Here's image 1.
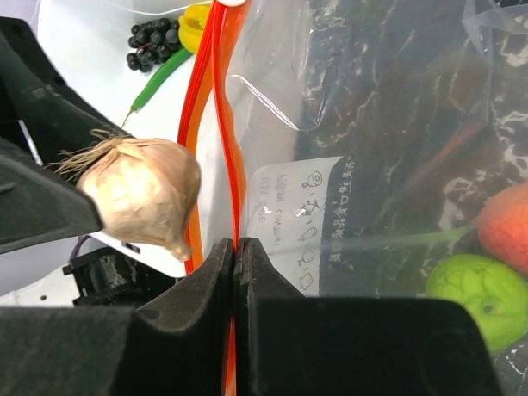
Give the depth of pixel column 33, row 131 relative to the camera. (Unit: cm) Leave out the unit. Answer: 18.8
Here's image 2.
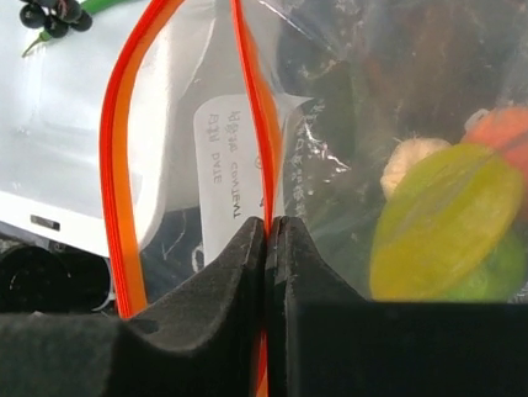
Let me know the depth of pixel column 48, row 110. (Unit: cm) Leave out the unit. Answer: 62.3
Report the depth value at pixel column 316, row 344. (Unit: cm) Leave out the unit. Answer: 4.1
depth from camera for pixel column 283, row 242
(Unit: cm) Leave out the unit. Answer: 11.9
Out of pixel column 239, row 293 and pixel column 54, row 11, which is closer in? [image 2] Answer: pixel column 239, row 293
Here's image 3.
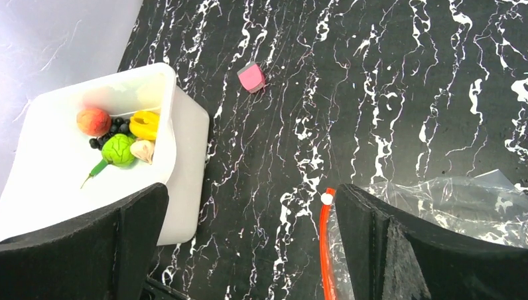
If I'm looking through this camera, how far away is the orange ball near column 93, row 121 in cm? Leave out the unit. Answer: 60.7
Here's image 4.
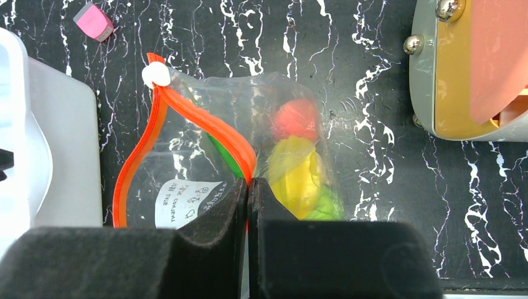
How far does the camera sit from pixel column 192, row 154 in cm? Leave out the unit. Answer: 41.4
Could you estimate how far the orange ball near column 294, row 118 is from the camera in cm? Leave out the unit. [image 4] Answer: 36.4
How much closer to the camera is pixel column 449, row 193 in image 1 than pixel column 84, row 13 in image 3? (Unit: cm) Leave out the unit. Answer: 40.9
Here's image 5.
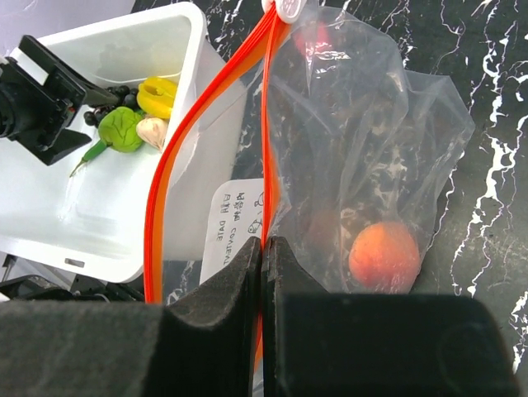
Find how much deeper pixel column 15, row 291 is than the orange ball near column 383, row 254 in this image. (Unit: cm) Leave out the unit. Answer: 8.4
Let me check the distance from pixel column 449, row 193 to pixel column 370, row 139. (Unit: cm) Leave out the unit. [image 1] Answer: 8.9
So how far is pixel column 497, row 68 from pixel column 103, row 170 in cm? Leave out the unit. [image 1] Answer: 30.8
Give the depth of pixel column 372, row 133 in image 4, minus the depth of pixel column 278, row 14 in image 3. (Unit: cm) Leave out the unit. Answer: -22.0
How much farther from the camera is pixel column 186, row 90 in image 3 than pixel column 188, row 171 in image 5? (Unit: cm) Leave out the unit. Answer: 23.7
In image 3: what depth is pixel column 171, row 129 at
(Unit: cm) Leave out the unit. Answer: 44.4
